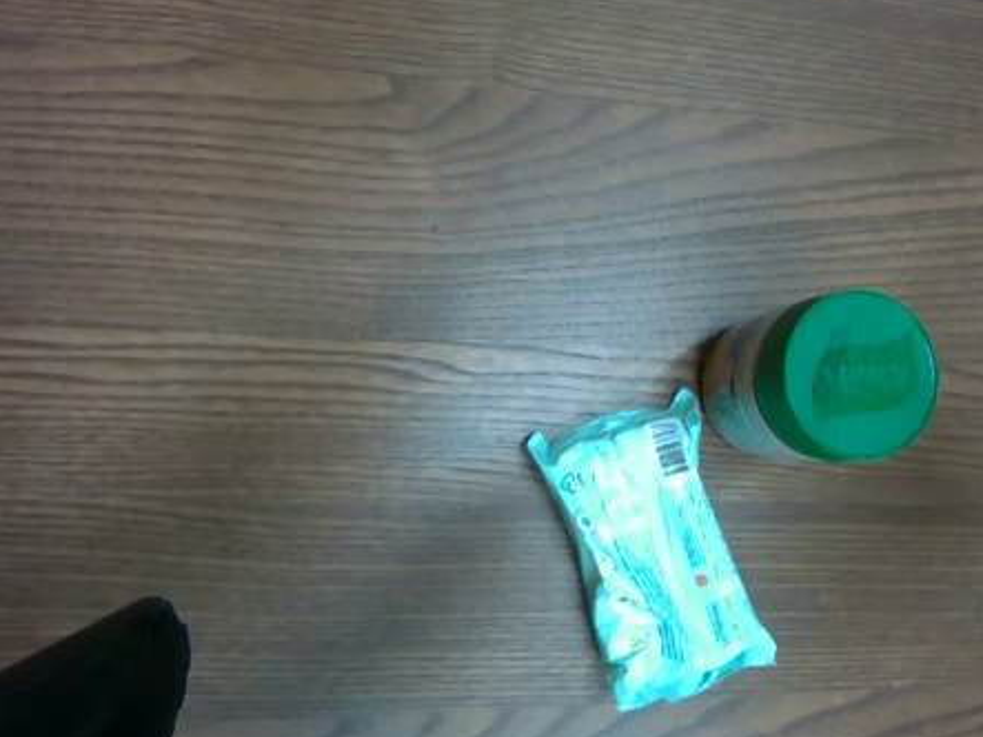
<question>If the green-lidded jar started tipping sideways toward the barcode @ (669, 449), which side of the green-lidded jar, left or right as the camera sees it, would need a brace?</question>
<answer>Left.</answer>
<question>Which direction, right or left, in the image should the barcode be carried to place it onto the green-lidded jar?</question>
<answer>Right.</answer>
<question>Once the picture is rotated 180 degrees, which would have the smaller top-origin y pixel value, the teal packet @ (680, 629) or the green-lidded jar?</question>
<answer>The teal packet.</answer>
